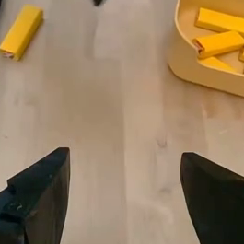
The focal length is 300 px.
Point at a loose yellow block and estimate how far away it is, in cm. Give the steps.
Pixel: (20, 32)
Edges: (11, 25), (33, 37)
Span in pixels = √((33 − 11)² + (37 − 25)²) = 25 px
True span ≈ 3.0 cm
Depth = focal length × true span ÷ span in pixels = 300 × 3.0 ÷ 25 = 36.0 cm
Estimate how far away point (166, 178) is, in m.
0.310
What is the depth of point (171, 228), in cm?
28.9
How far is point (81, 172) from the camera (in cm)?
30.4
